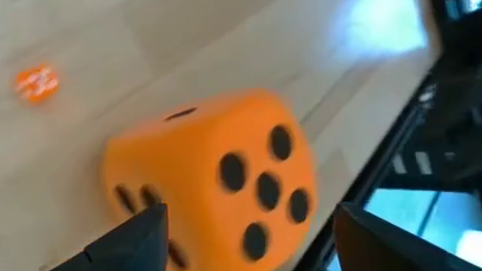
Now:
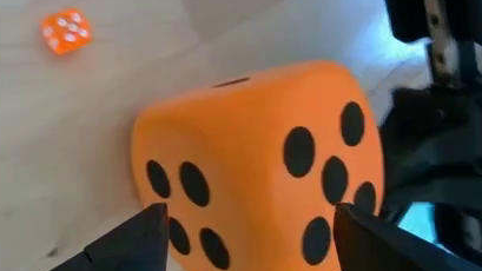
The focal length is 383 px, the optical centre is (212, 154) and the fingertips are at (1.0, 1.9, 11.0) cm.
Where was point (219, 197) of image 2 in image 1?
[174, 212]
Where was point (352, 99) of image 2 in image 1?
[278, 123]
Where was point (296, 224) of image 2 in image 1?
[235, 230]
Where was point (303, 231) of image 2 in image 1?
[242, 236]
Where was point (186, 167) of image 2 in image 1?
[145, 192]
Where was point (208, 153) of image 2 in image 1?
[162, 176]
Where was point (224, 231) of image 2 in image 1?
[180, 239]
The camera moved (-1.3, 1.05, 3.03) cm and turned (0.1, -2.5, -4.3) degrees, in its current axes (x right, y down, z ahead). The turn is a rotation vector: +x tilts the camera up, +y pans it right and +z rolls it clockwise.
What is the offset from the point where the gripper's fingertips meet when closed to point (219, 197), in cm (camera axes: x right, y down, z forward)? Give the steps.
Match in image 1: (174, 212)
Lens distortion: small
Without the rotation = (174, 212) rotated by (-0.1, 2.5, 4.3) degrees = (187, 210)
Parallax in x = 187 - 219 = -32 px
Pixels from centre = 187 - 212 = -25 px
Depth = (focal length × move right - pixels from centre × move ahead) / parallax = (383 × (-1.3) - (-25) × 3.03) / (-32) = (-497.9 - (-75.75)) / (-32) = -422.15 / (-32) = 13.2 cm
Right of the camera = (x - centre x) × depth / focal length = (219 - 212) × 13.2 / 383 = 0.2 cm
Down from the camera = (y - centre y) × depth / focal length = (197 - 154) × 13.2 / 383 = 1.5 cm
Offset = (right, down, depth) - fingertips = (0.2, 1.5, 13.2) - (1.0, 1.9, 11.0) = (-0.8, -0.4, 2.2) cm
Would closing now pinch that exact spot? no
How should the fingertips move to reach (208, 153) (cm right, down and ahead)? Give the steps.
Match in image 1: (162, 176)
Lens distortion: small
Without the rotation = (162, 176) rotated by (-0.1, 2.5, 4.3) degrees = (177, 173)
Parallax in x = 177 - 208 = -31 px
Pixels from centre = 177 - 212 = -35 px
Depth = (focal length × move right - pixels from centre × move ahead) / parallax = (383 × (-1.3) - (-35) × 3.03) / (-31) = (-497.9 - (-106.05)) / (-31) = -391.85 / (-31) = 12.6 cm
Right of the camera = (x - centre x) × depth / focal length = (208 - 212) × 12.6 / 383 = -0.1 cm
Down from the camera = (y - centre y) × depth / focal length = (153 - 154) × 12.6 / 383 = 0.0 cm
Offset = (right, down, depth) - fingertips = (-0.1, 0.0, 12.6) - (1.0, 1.9, 11.0) = (-1.1, -1.9, 1.6) cm
Would closing now pinch that exact spot? no
